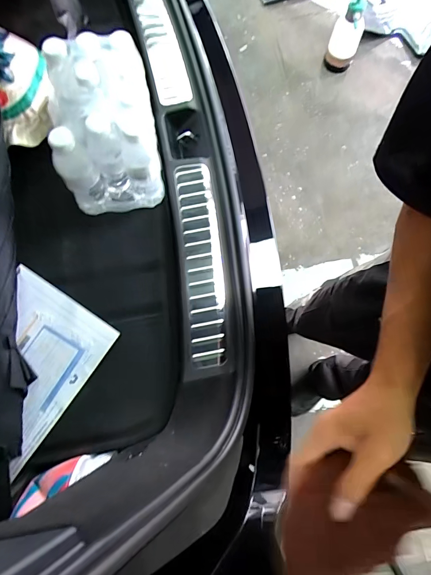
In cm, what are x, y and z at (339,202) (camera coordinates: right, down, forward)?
(55.9, -38.5, 153.6)

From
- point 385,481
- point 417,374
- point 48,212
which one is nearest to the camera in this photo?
point 385,481

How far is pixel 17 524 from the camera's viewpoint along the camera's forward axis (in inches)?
11.81

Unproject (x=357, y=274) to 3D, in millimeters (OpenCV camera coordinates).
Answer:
(272, -24, 651)

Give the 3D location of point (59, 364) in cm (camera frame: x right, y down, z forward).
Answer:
(-26.9, 13.4, 58.8)

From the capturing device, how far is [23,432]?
0.56 meters

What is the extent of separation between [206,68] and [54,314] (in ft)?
2.09

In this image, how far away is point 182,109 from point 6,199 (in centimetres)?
38.6

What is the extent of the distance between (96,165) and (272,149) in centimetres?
126.0

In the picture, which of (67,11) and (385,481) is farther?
(67,11)

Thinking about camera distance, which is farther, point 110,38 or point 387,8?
point 387,8

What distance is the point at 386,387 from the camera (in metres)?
0.31

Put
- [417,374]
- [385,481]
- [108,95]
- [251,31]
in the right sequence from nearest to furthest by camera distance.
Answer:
[385,481] → [417,374] → [108,95] → [251,31]

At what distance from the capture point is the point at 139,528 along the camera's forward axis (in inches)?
12.08

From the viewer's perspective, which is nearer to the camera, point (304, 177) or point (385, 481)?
point (385, 481)

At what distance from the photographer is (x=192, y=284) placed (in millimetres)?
612

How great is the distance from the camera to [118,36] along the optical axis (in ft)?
1.71

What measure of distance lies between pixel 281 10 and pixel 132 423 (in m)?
2.11

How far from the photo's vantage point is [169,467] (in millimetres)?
403

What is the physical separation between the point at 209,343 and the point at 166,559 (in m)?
0.30

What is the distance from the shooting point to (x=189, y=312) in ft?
1.96

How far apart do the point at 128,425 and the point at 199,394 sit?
136mm

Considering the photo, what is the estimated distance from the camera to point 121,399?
585 mm
